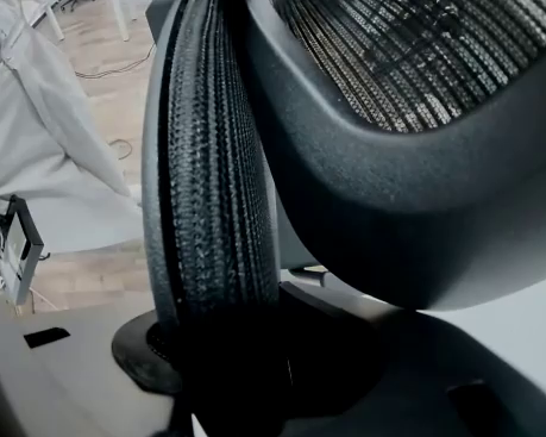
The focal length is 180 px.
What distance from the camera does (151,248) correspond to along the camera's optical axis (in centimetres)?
8.4

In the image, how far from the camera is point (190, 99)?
3.11 inches

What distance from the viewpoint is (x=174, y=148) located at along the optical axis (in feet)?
0.27

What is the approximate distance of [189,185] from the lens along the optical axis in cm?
8.5

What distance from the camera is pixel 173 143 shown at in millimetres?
81

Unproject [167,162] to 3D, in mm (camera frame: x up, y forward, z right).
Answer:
(28, 81, -56)

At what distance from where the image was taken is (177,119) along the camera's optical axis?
7.9 cm

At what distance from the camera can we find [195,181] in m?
0.09

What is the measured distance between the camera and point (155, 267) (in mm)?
85

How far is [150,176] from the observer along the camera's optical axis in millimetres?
80
